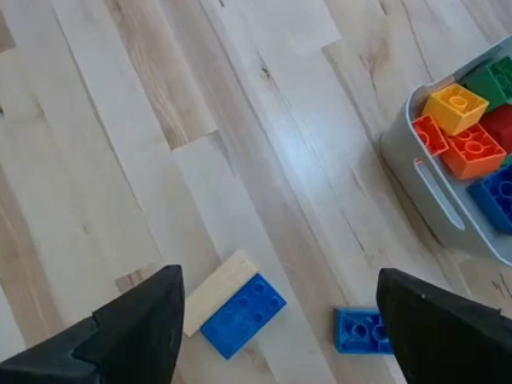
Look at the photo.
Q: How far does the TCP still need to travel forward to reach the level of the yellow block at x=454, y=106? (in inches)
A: 8.2 inches
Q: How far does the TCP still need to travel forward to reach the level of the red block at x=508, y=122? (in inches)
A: 8.7 inches
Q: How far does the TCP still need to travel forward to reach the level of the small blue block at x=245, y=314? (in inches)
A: 6.3 inches
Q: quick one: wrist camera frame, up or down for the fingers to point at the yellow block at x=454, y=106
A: Up
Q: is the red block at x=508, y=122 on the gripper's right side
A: Yes
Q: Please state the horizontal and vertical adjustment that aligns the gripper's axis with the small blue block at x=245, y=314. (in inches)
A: Left 0.5 inches, down 4.8 inches
